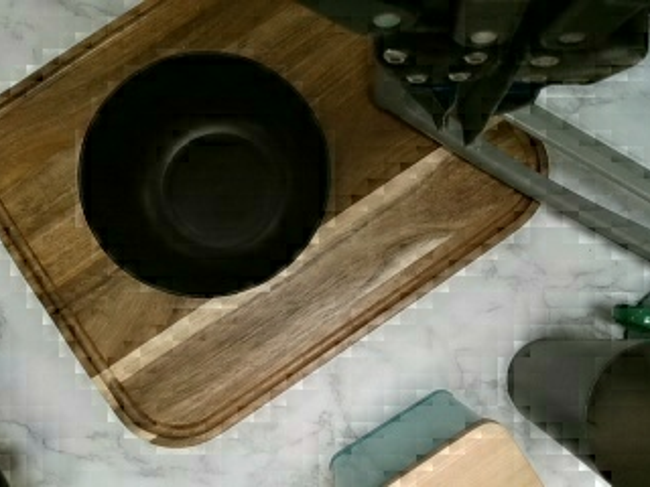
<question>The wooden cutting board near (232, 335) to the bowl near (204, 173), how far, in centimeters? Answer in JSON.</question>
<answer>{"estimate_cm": 12.8}</answer>
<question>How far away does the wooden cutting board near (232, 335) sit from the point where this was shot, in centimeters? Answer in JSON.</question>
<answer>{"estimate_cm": 48.4}</answer>
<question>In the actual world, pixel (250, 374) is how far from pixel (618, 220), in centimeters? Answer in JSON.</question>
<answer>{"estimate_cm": 30.7}</answer>
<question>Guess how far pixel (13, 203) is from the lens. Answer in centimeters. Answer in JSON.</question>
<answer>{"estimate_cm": 48.9}</answer>
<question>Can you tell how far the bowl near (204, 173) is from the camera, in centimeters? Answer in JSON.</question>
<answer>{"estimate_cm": 48.8}</answer>
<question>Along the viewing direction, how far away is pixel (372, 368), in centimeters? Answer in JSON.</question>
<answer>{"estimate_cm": 49.8}</answer>
